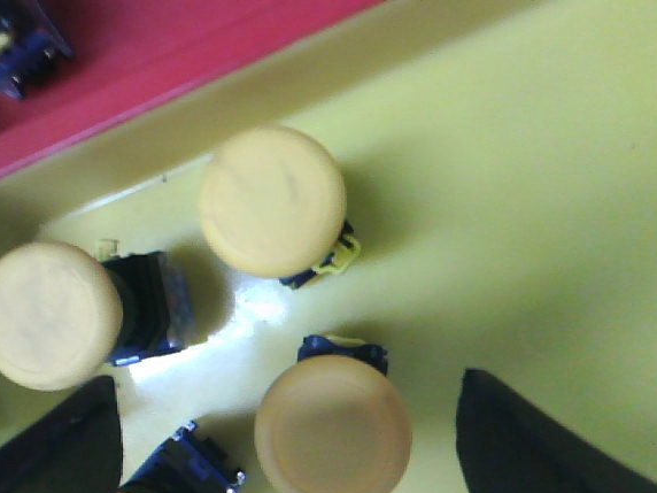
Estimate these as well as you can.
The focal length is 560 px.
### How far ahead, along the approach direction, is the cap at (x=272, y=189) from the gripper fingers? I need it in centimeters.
4.5 cm.

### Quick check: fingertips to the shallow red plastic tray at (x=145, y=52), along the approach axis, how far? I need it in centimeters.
14.4 cm.

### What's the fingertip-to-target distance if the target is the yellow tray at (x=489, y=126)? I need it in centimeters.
14.6 cm.

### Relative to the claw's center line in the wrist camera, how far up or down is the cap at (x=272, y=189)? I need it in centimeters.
3.8 cm up.

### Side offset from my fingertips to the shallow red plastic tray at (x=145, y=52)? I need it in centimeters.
6.1 cm left.

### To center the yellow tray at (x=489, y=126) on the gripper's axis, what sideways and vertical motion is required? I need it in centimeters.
7.1 cm right / 4.4 cm up.

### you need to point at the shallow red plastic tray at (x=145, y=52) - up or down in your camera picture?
Up.

